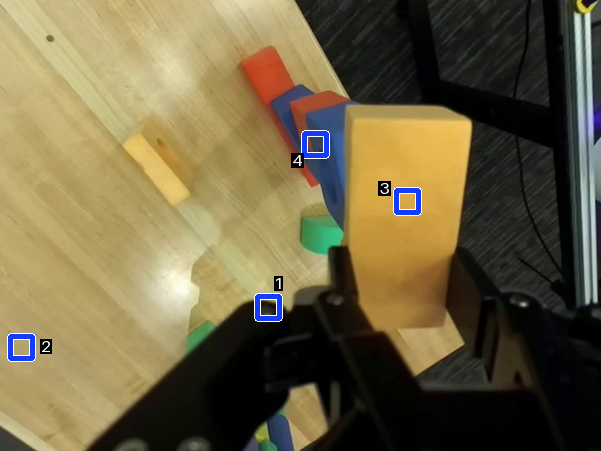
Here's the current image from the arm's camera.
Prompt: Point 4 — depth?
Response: approximately 12.5 inches

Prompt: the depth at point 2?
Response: approximately 22.9 inches

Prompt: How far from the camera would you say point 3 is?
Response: approximately 6.2 inches

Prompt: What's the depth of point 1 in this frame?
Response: approximately 4.6 inches

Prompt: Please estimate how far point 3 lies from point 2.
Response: approximately 23.4 inches

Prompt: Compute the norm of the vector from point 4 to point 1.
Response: approximately 8.5 inches

